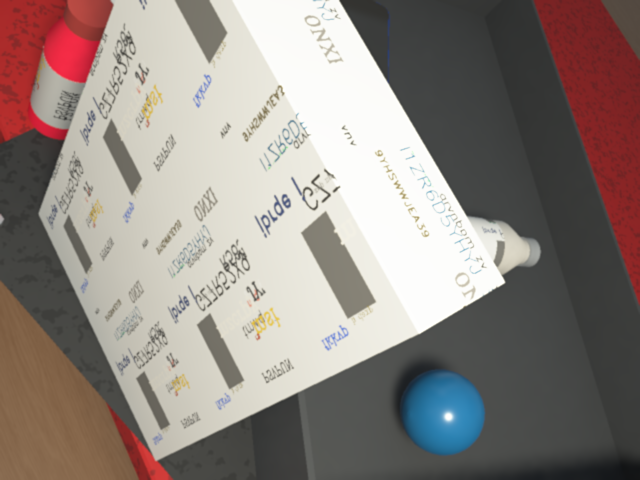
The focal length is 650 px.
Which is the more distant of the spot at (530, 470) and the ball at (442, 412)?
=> The spot at (530, 470)
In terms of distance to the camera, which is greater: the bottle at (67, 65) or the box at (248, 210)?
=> The bottle
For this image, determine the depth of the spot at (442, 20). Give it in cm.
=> 81.9 centimeters
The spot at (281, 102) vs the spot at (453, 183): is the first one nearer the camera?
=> Yes
